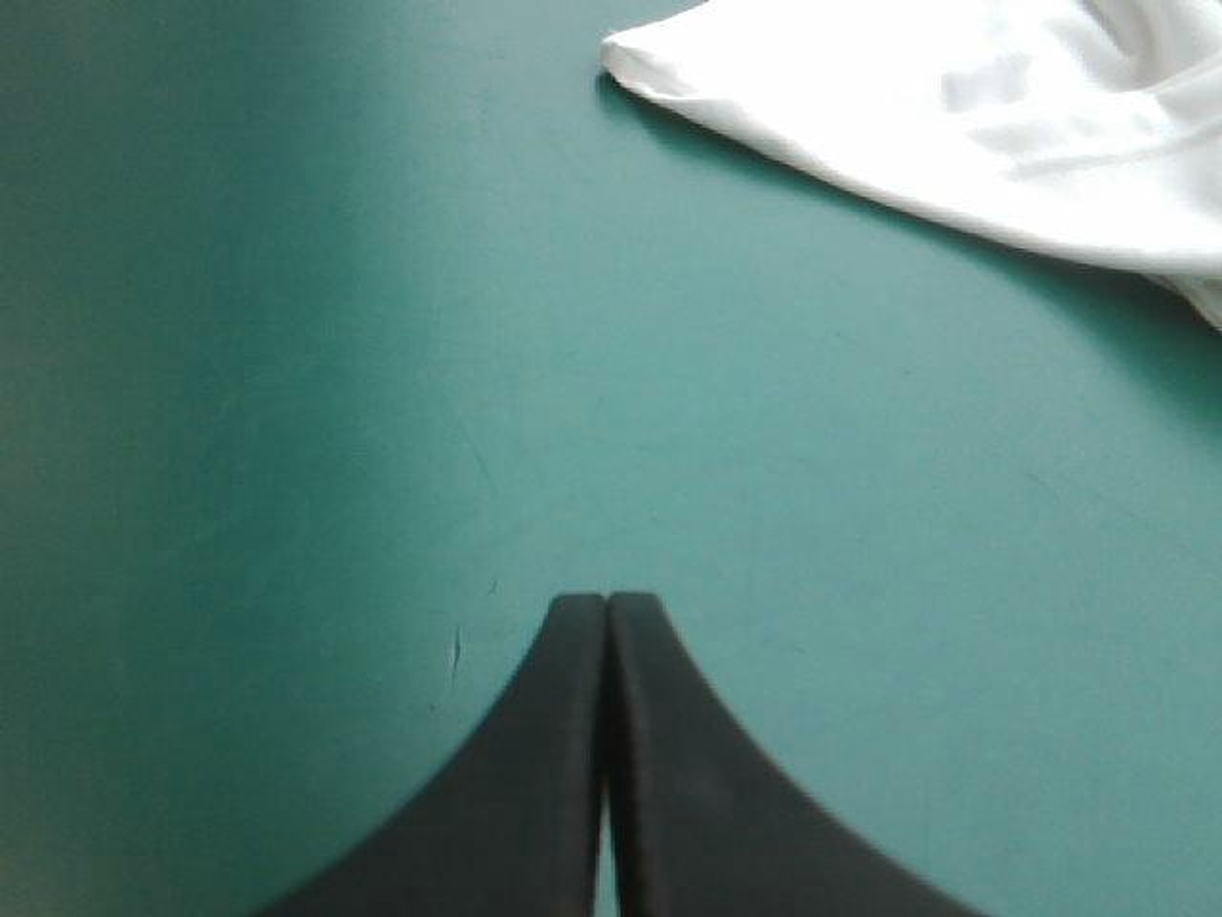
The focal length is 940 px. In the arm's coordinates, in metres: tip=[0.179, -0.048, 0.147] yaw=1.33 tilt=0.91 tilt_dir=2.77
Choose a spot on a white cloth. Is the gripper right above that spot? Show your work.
White cloth: pixel (1041, 125)
Spot straight below the gripper: (550, 778)
Offset right in the picture ≈ 0.152 m
Offset up in the picture ≈ 0.192 m
Picture right, in the arm's axes = (cos(yaw), sin(yaw)) = (cos(1.33), sin(1.33)) = (0.238, 0.971)
Picture up, in the arm's axes = (-sin(yaw), cos(yaw)) = (-0.971, 0.238)
Move = offset right × picture right + offset up × picture up = 0.152 × (0.238, 0.971) + 0.192 × (-0.971, 0.238) = (-0.150, 0.193) m
Goal = tip + move = (0.179, -0.048) + (-0.150, 0.193) = (0.029, 0.145) m
Distance to move = √((-0.150)² + 0.193²) = 0.244 m
Lined up (within 0.02 m)? 0.244 ≥ 0.02, so no
